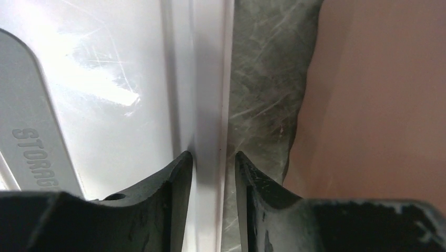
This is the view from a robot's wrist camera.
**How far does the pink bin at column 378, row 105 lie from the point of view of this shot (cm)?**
8.2 cm

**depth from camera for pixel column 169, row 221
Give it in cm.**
8.1 cm

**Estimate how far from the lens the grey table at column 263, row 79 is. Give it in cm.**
14.1 cm

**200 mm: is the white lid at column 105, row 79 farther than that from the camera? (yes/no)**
no

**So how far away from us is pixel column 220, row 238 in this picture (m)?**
0.208 m

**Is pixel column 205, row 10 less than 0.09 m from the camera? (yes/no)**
no

